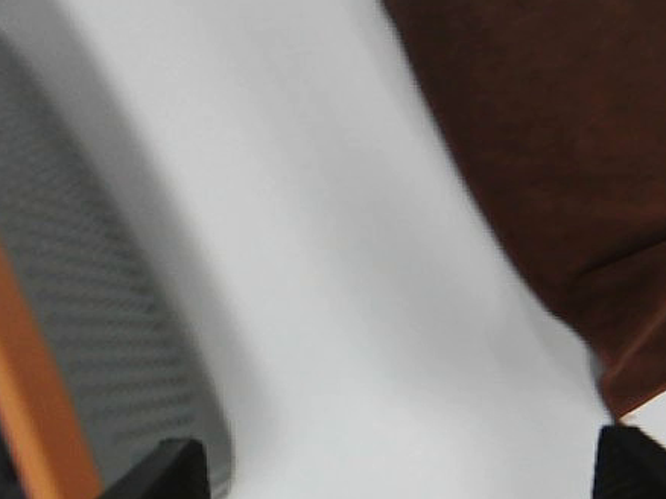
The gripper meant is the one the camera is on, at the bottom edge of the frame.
How far must you still advance to be level with the darker cloth @ (x=662, y=123)? Reply in plain English.
=> 305 mm more.
need to line up on the darker cloth @ (x=662, y=123), how much each way
Reply in plain English.
=> Needs 148 mm to the right and 12 mm up to point at the darker cloth @ (x=662, y=123).
